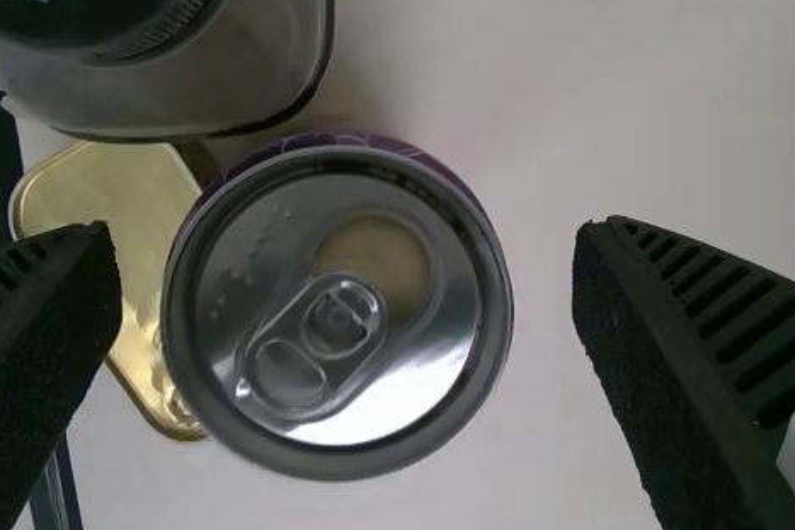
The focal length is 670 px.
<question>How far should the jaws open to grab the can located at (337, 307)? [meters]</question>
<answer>0.054</answer>
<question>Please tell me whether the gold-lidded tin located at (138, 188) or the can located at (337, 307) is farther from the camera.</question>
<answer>gold-lidded tin</answer>
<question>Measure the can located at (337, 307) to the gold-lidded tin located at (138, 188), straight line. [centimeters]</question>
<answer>11.8</answer>
